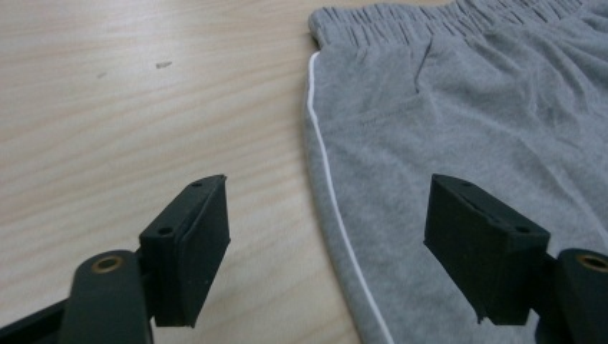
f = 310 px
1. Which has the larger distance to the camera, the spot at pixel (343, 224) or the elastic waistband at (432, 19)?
the elastic waistband at (432, 19)
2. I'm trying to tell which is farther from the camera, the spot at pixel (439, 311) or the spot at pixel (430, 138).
the spot at pixel (430, 138)
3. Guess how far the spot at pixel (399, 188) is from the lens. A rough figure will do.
171 mm
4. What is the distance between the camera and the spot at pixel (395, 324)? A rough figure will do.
135 mm
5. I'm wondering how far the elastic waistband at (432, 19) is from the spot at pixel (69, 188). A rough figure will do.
279 mm
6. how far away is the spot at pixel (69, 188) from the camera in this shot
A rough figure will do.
138 mm
